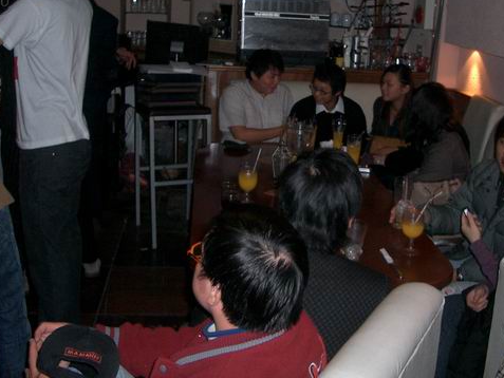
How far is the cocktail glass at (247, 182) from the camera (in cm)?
268.0
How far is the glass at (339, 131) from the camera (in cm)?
353.4
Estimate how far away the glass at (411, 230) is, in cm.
222.2
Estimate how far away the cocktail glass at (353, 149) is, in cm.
323.1
